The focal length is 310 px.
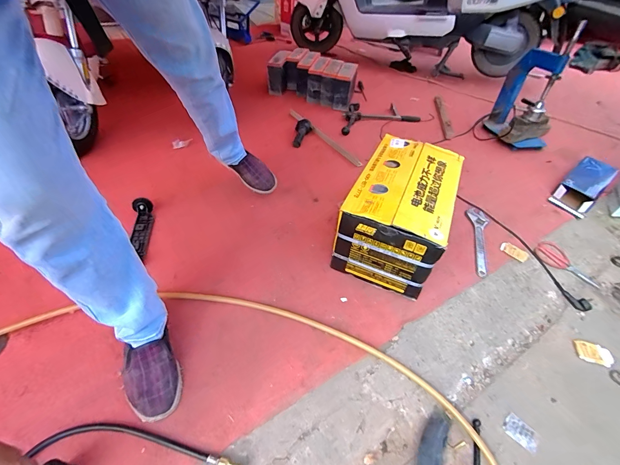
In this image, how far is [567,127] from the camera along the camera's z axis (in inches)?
68.00

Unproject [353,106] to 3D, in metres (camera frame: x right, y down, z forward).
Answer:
(0.242, -0.696, 1.700)

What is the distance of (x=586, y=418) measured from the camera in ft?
2.093

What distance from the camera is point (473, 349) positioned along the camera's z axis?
734 mm

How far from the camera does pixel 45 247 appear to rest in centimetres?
37.5

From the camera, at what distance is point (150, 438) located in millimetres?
546

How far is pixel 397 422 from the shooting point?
2.033 ft

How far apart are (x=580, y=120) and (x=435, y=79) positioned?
966 mm

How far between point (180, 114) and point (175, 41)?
2.791ft

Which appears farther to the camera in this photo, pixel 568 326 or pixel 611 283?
pixel 611 283

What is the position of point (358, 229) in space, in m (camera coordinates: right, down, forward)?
(0.112, -0.008, 0.713)

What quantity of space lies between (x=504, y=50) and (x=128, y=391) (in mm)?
2640

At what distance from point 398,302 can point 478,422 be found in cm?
28.7

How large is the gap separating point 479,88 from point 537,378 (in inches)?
84.38

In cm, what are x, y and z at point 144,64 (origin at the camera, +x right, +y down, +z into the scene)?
(-69.5, -70.5, 129.4)

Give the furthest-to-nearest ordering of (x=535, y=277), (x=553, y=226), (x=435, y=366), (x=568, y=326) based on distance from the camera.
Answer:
1. (x=553, y=226)
2. (x=535, y=277)
3. (x=568, y=326)
4. (x=435, y=366)

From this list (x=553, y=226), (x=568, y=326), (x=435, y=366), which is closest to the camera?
(x=435, y=366)

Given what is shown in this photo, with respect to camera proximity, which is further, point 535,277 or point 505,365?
point 535,277

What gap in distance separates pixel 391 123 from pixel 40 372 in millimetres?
1640

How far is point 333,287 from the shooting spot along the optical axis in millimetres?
807

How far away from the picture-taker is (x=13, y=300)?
2.321ft

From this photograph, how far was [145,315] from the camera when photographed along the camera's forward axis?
554mm

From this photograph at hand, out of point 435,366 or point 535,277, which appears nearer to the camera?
point 435,366
